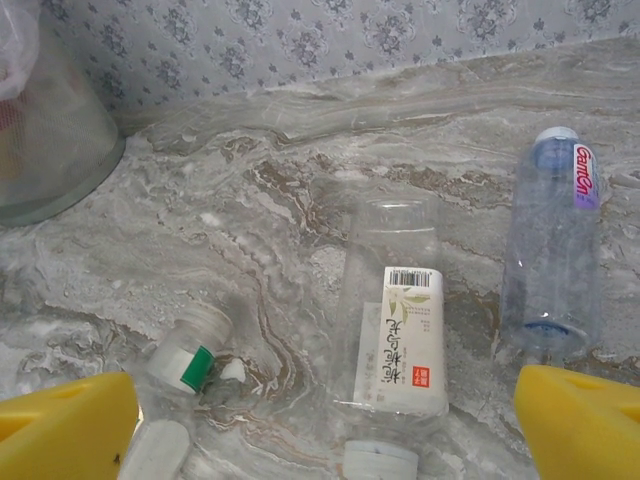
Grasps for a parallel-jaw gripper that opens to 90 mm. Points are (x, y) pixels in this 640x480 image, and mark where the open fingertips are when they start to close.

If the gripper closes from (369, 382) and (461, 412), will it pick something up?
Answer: Yes

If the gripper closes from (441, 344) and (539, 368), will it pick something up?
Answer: No

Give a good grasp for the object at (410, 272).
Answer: [[370, 346], [465, 354]]

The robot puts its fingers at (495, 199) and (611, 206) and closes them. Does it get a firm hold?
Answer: Yes

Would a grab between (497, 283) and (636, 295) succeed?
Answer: No

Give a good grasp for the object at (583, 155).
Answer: [[493, 221], [613, 234]]

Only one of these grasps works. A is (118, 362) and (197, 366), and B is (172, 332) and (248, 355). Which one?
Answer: B

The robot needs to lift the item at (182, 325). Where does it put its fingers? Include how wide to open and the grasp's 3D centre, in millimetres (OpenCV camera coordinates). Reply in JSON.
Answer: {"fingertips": [[163, 403], [230, 309]], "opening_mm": 83, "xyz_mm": [-94, 87, 299]}

